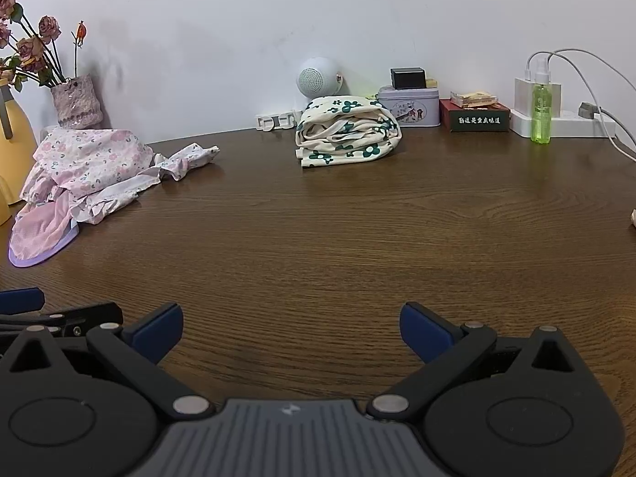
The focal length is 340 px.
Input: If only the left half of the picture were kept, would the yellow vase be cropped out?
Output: No.
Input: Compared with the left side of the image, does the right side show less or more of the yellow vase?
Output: Less.
